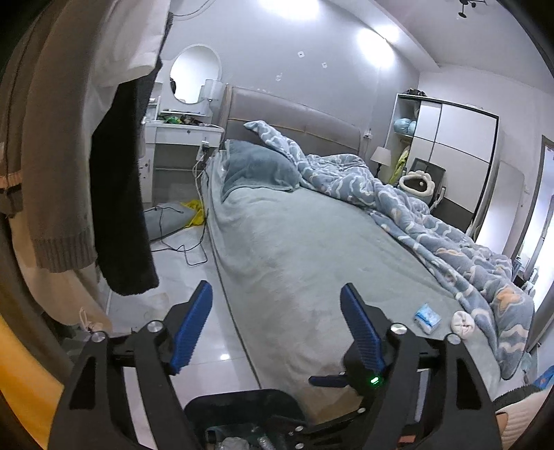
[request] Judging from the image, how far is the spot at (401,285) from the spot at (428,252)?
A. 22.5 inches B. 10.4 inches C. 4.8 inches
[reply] B
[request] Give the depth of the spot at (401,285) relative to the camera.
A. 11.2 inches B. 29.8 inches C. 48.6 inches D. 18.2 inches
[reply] D
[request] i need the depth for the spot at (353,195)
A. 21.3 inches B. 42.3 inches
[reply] B
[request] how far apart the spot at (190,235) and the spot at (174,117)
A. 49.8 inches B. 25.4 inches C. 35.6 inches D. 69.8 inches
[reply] C
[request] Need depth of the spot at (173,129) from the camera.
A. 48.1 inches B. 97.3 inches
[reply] A
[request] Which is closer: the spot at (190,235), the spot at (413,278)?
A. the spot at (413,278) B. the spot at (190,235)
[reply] A
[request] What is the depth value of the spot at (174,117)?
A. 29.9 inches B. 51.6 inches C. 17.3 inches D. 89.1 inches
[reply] B
